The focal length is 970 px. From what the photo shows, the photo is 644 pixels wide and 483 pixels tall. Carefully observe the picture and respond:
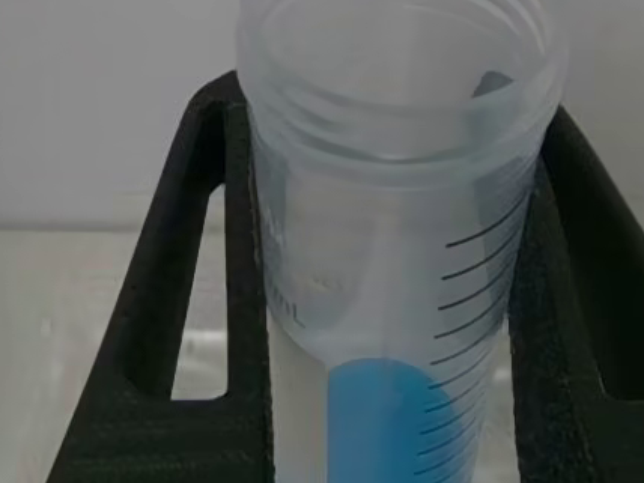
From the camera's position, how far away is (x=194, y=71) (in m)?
0.279

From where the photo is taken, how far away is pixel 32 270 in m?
0.332

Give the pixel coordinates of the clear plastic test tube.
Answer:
[397, 229]

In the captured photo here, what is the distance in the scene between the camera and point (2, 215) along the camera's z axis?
335 mm

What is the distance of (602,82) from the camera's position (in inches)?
10.84
